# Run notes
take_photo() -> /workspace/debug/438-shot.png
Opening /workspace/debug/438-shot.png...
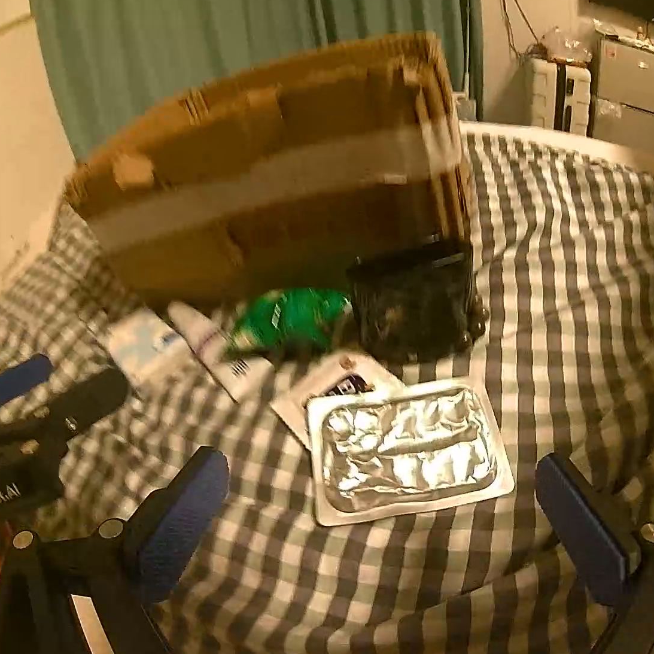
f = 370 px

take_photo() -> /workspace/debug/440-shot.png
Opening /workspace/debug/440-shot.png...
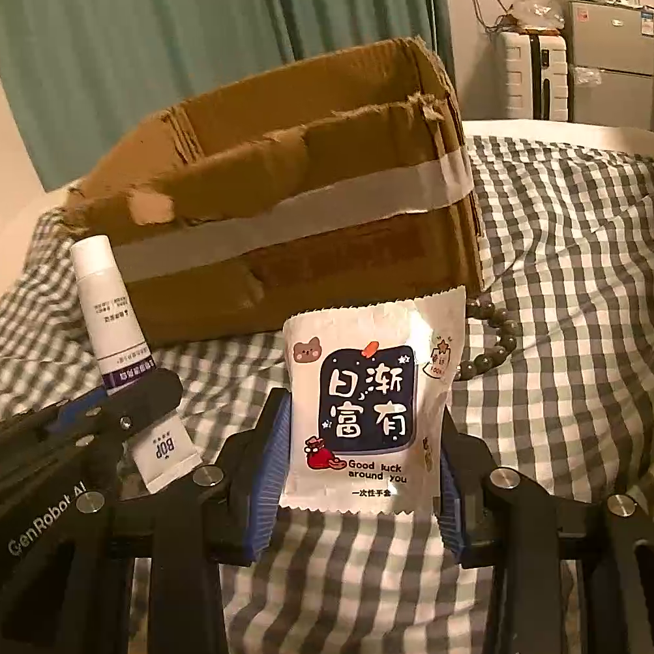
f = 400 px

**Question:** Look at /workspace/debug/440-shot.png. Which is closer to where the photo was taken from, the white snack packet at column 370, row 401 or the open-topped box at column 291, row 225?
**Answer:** The white snack packet is closer to the camera.

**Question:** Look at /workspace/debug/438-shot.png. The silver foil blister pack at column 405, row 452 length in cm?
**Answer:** It's about 9.3 centimetres long.

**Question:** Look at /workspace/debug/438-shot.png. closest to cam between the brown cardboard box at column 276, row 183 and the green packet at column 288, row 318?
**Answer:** Should be the brown cardboard box.

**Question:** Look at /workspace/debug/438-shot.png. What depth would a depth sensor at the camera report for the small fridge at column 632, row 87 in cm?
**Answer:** The camera is 98.2 centimetres from the small fridge at column 632, row 87.

